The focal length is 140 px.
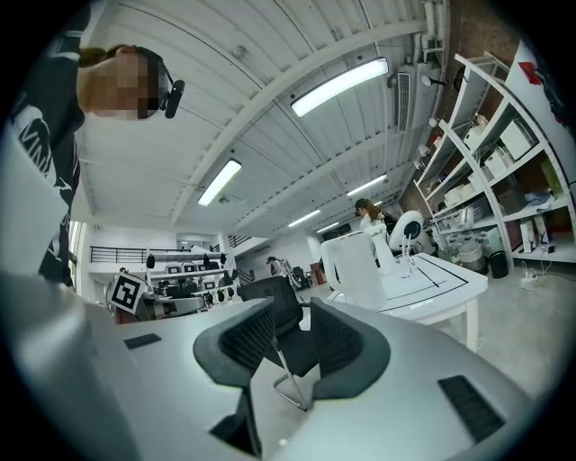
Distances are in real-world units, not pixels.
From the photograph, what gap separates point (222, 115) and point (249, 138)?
1.736 ft

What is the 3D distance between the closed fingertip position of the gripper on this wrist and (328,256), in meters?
0.34

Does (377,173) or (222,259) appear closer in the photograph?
(222,259)

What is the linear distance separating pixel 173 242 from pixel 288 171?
713.5cm

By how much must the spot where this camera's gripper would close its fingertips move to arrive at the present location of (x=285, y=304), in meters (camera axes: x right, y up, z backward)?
(-0.032, -0.628, -1.073)

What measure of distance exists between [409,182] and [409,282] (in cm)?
587.0

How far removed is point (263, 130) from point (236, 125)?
474 millimetres

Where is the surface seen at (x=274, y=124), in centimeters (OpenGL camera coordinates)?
(-23.3, 157.1, -168.7)

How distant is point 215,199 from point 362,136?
3472mm

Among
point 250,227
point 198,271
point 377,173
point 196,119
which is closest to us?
point 196,119

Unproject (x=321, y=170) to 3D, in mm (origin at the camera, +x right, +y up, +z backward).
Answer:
(723, 1392, -2897)

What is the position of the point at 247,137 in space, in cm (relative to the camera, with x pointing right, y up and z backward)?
(-64.6, 142.5, -176.0)

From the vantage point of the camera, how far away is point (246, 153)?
6.711ft

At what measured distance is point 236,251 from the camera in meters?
5.62

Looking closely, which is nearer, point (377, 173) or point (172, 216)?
point (172, 216)

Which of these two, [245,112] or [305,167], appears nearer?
[245,112]

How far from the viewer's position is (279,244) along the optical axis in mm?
5618

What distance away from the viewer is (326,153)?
2535 millimetres

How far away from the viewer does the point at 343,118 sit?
1.77 m

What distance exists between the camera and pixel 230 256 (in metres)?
3.57

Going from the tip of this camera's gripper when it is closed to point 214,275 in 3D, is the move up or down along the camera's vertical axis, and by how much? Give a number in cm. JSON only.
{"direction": "down", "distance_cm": 108.2}

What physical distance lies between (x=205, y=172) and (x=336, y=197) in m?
4.11

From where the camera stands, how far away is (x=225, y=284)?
3.10 meters

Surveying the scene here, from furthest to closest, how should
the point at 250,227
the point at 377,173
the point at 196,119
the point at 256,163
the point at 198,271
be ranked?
the point at 250,227, the point at 377,173, the point at 198,271, the point at 256,163, the point at 196,119

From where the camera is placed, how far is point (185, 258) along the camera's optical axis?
9.028 ft

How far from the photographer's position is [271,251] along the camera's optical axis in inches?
222.35

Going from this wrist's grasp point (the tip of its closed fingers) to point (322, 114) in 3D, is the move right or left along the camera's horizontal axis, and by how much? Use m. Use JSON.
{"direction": "right", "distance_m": 0.505}
